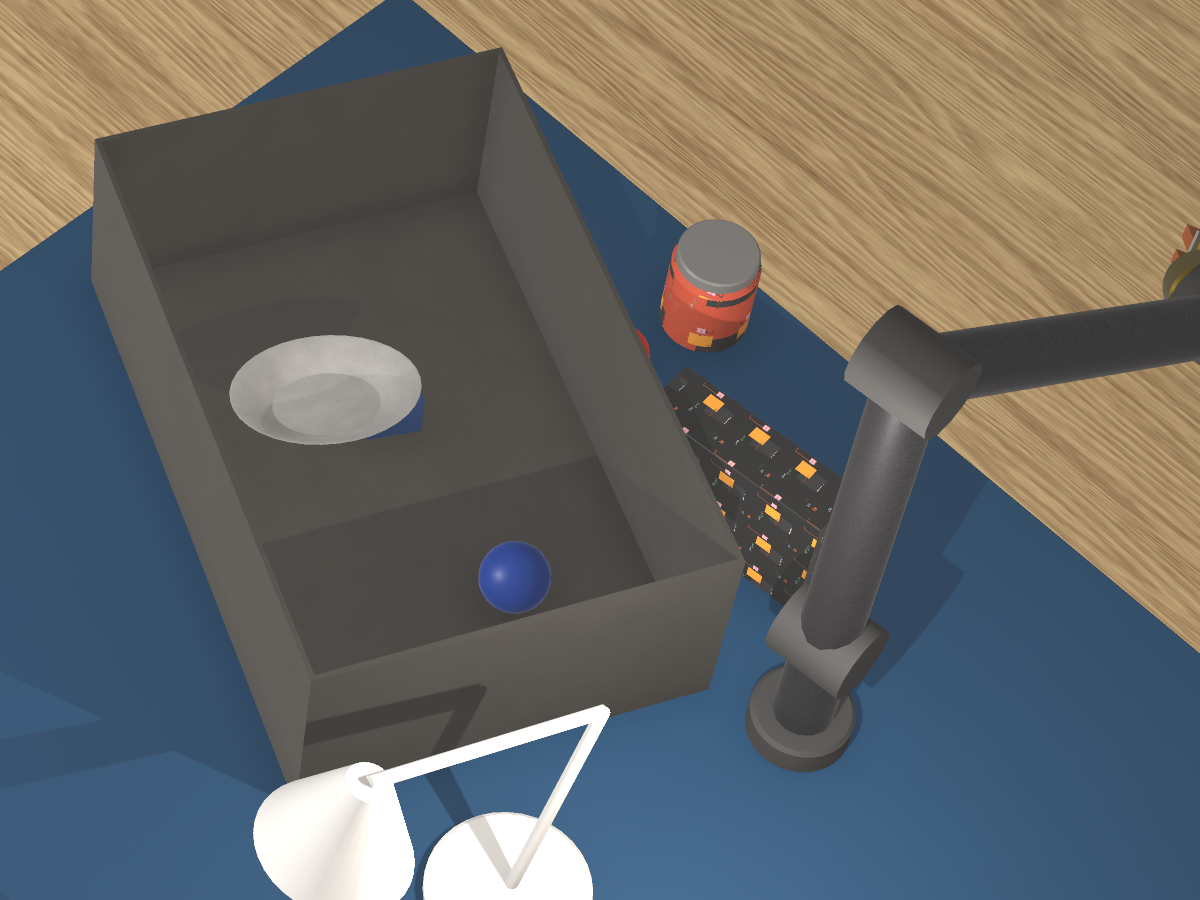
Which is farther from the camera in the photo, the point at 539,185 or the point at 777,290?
the point at 777,290

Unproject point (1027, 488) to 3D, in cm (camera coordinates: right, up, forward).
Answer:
(49.7, -4.5, 447.6)

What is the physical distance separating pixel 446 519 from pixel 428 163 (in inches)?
14.73

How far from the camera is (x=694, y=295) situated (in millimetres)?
3664

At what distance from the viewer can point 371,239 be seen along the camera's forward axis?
3762 millimetres

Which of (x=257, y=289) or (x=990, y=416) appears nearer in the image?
(x=257, y=289)

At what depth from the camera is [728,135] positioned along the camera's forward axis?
4.715 meters

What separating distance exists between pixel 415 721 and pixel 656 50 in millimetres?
1611

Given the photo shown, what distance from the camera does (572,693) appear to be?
3.430 meters

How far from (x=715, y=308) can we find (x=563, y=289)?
15.3 centimetres

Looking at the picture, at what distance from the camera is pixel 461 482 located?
142.39 inches

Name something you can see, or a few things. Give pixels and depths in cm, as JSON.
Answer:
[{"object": "plate", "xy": [325, 389], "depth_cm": 359.5}, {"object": "ball", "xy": [514, 577], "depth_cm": 349.3}]

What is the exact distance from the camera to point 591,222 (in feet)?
12.502

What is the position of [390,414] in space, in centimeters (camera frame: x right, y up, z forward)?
(-19.3, 3.3, 354.6)

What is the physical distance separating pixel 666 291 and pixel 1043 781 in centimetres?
60.1

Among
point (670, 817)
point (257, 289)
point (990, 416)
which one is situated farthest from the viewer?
point (990, 416)

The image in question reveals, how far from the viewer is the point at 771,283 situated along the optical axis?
459.6 cm

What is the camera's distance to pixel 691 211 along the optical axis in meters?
4.642
